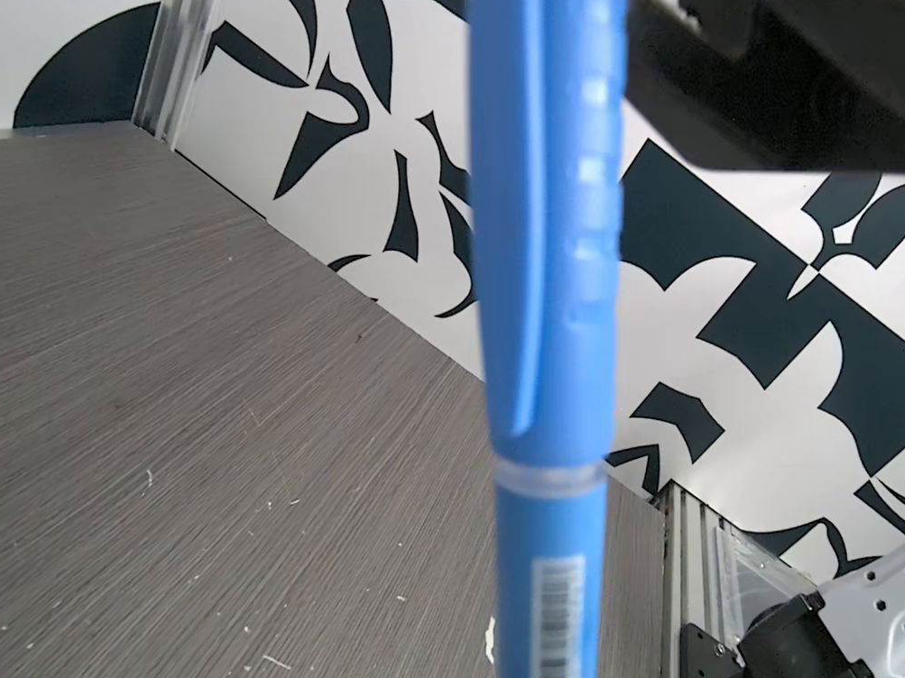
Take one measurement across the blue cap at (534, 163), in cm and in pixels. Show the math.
Real size: about 1.2 cm
Opposite edges: (472, 163), (618, 165)
Apparent size = sqrt((618 - 472)^2 + (165 - 163)^2) = 146 px
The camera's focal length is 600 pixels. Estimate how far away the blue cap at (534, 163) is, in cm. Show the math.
Distance from the camera = focal length * real size / apparent size = 600 * 1.2 / 146 = 4.9 cm
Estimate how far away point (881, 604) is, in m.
0.40
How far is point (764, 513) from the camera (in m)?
0.75
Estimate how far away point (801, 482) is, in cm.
72.3
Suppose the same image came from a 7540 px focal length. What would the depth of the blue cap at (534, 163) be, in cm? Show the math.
Distance from the camera = focal length * real size / apparent size = 7540 * 1.2 / 146 = 62.0 cm
